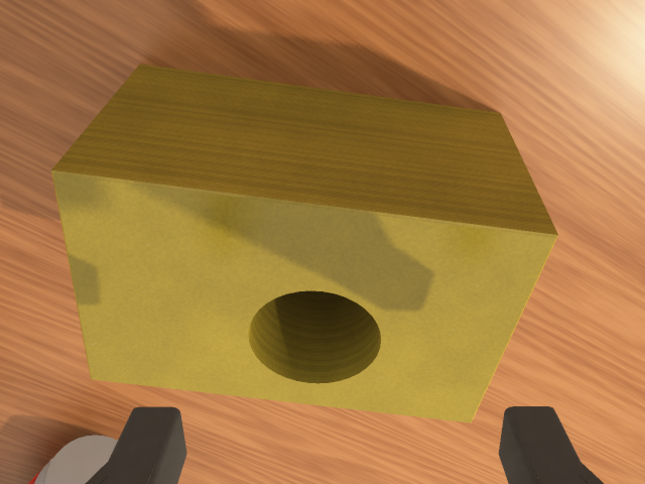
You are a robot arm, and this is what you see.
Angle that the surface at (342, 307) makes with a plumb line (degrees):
0
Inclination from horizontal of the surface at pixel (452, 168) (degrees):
90
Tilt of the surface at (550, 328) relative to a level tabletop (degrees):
0
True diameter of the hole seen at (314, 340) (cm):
3.2
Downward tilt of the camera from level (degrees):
53
